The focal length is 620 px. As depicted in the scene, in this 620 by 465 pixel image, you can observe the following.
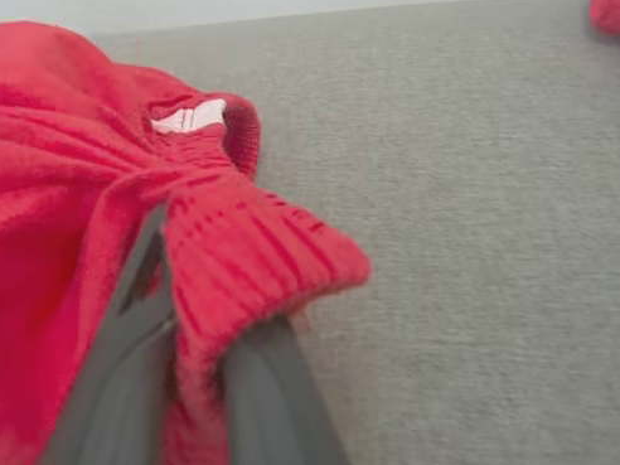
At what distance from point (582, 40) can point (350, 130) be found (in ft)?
0.441

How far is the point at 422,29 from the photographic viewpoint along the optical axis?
13.54 inches

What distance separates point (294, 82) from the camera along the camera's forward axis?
0.300 metres

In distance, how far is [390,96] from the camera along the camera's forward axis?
0.930 feet

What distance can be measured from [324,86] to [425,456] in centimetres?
18.6

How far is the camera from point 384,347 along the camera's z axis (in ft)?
0.603

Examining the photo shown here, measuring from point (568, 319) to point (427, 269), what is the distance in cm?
4.2

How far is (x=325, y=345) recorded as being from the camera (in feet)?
0.606

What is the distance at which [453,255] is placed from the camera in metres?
0.208

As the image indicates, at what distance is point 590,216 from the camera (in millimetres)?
218

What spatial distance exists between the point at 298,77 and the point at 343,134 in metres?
0.060

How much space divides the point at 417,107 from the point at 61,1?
41.5 cm

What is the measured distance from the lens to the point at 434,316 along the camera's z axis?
0.191m

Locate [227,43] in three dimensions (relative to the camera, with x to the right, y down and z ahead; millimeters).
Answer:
(-48, -112, 351)

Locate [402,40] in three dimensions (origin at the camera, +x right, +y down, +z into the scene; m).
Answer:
(0.049, -0.103, 0.331)

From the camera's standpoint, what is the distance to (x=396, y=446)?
163 millimetres

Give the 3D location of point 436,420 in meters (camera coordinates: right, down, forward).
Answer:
(0.032, 0.049, 0.168)
